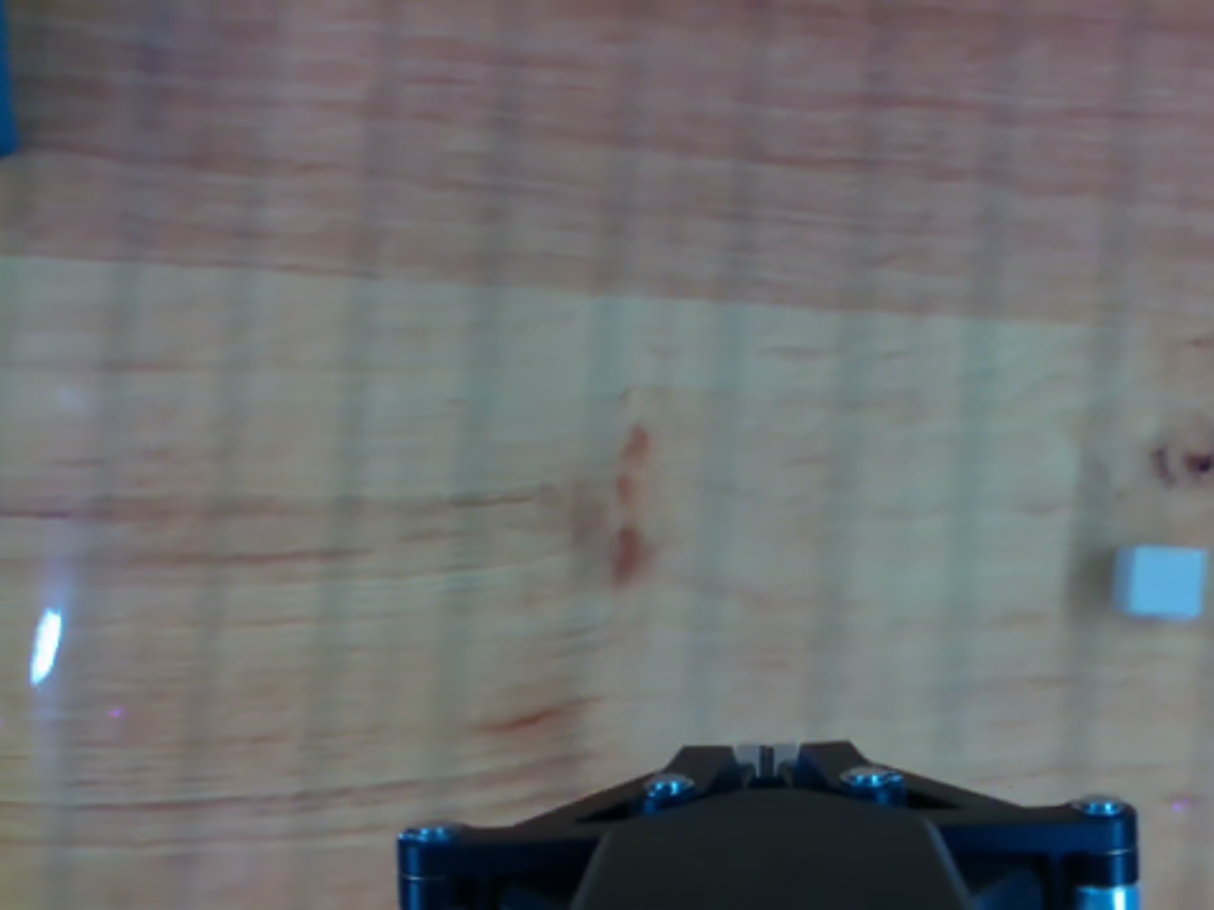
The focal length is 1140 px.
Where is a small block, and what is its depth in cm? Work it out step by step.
Position in the image: (1157, 572)
Endpoints: (1114, 583), (1202, 583)
Apparent size = 1202 − 1114 = 88 px
True size ≈ 2.5 cm
Distance = focal length × true size ÷ apparent size = 1140 × 2.5 ÷ 88 = 32.4 cm
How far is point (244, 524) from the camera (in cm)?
37.3
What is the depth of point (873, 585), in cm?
36.6
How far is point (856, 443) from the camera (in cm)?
36.7
